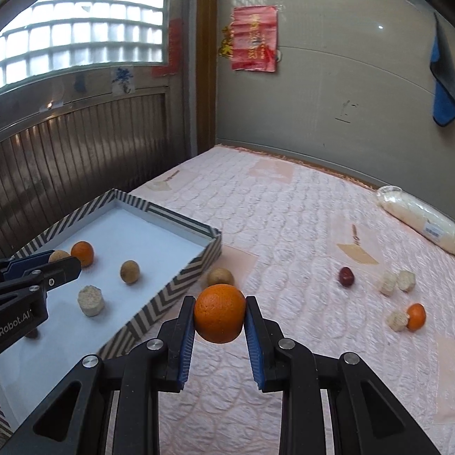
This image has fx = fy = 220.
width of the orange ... 1.0 in
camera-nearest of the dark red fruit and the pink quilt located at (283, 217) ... The dark red fruit
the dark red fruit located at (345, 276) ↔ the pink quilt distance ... 5.8 in
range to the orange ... 4.0 in
